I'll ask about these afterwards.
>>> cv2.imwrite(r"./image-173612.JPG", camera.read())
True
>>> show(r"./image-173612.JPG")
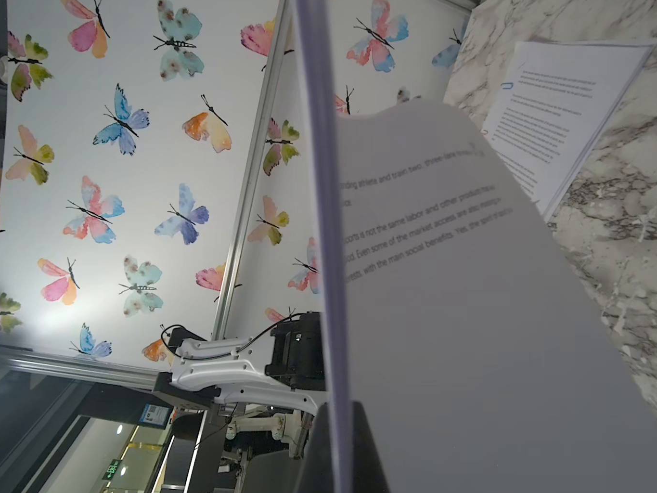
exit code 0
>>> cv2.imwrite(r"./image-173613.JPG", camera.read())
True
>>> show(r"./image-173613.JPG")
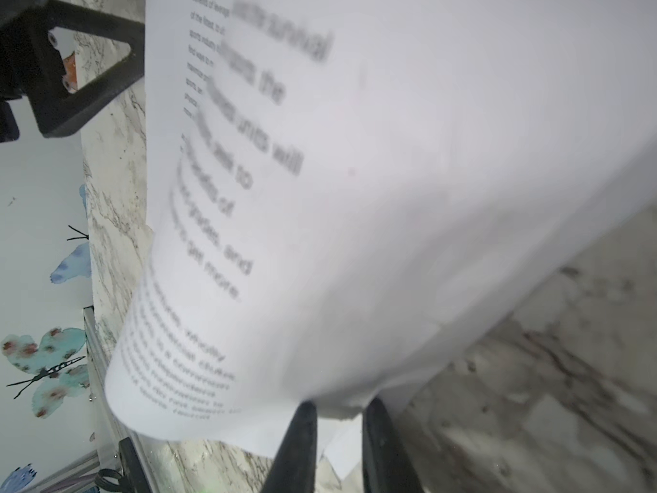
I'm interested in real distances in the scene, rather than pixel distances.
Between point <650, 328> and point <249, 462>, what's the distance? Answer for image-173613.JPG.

Point <650, 328> and point <249, 462> are 6.7 inches apart.

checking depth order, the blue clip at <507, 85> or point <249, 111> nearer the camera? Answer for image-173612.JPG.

The blue clip at <507, 85> and point <249, 111> differ in depth, and the closer of them is the blue clip at <507, 85>.

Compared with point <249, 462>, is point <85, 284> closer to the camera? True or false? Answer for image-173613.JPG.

False

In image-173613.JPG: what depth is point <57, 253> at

The range from the camera to point <57, 253> is 17.2 inches.

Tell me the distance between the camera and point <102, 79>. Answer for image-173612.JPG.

The z-distance from the camera to point <102, 79> is 28.0 inches.

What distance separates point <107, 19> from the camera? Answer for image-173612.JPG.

The estimated depth of point <107, 19> from the camera is 26.6 inches.

